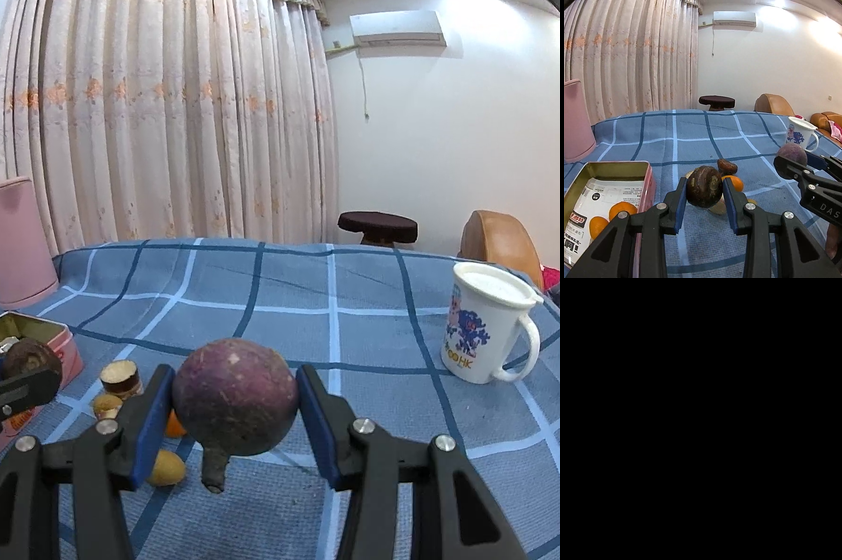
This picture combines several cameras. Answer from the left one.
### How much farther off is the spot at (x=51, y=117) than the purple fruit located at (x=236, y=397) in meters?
roughly 0.62 metres

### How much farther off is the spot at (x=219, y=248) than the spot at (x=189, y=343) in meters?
roughly 0.14 metres

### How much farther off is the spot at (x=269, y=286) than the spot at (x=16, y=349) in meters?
roughly 0.29 metres

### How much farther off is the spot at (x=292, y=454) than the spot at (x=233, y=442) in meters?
roughly 0.08 metres

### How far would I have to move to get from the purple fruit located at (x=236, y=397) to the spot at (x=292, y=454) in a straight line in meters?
roughly 0.12 metres

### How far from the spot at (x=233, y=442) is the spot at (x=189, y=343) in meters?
roughly 0.22 metres

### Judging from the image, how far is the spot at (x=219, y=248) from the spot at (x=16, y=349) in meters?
roughly 0.34 metres

